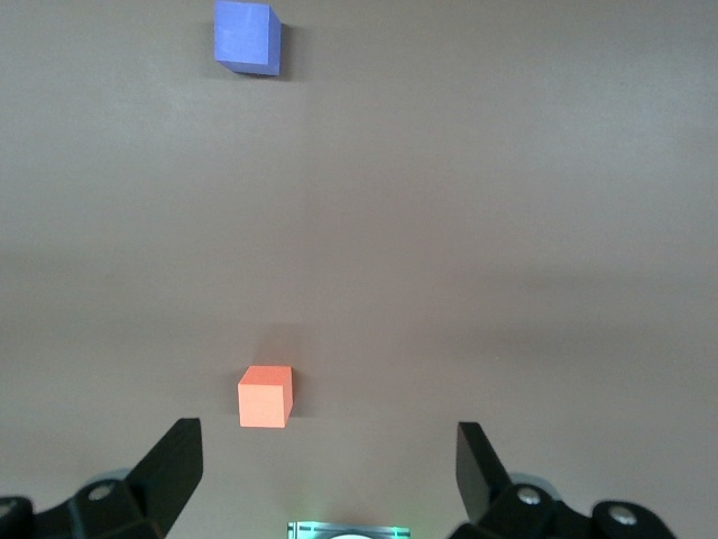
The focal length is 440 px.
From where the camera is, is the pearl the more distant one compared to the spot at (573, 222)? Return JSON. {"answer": null}
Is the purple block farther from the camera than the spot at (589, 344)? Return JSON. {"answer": false}
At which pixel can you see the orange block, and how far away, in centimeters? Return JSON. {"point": [265, 398], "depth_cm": 57}
